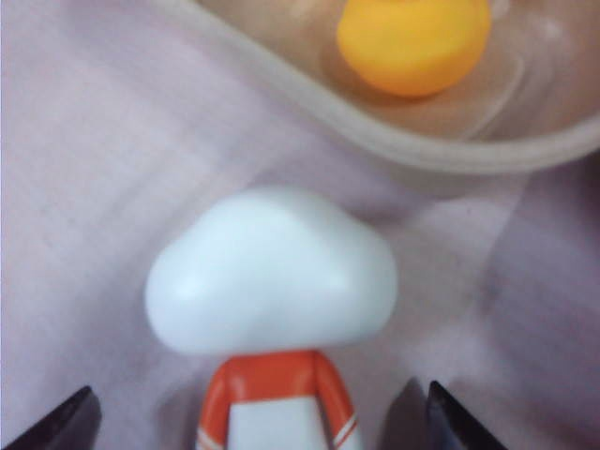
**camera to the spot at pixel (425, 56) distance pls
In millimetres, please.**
around 119 millimetres

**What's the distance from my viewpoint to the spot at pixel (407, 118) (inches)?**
around 5.3 inches

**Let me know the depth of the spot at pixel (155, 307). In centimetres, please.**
around 9.7 centimetres

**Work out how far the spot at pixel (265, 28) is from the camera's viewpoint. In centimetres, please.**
around 15.7 centimetres

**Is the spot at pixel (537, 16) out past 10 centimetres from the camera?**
yes

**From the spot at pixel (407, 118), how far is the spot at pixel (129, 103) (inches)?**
around 3.9 inches

